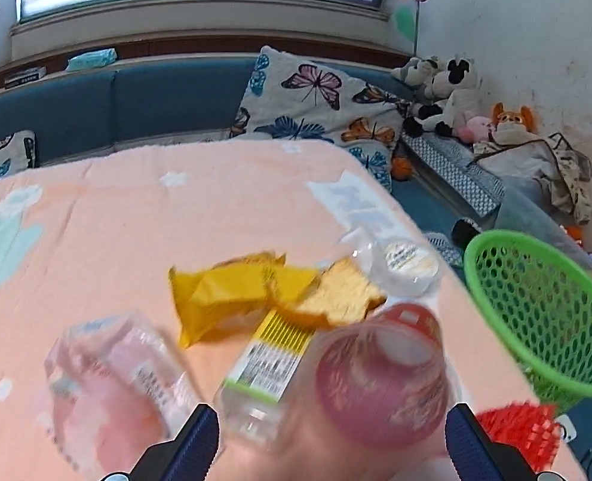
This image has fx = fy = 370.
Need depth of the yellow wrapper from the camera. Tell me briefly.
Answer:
Roughly 8.7 in.
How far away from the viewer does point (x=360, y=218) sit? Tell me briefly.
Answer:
About 18.1 in from the camera.
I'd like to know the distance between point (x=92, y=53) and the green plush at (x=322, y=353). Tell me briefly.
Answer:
I can't tell, because I don't see any green plush.
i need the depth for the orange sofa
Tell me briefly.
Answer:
There isn't an orange sofa in this view.
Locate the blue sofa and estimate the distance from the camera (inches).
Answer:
(x=122, y=105), 44.5 in
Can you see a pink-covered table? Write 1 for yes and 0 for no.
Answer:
1
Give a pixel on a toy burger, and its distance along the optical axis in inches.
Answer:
I don't see a toy burger.
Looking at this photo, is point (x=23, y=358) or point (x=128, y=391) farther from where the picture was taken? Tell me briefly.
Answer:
The more distant is point (x=23, y=358).
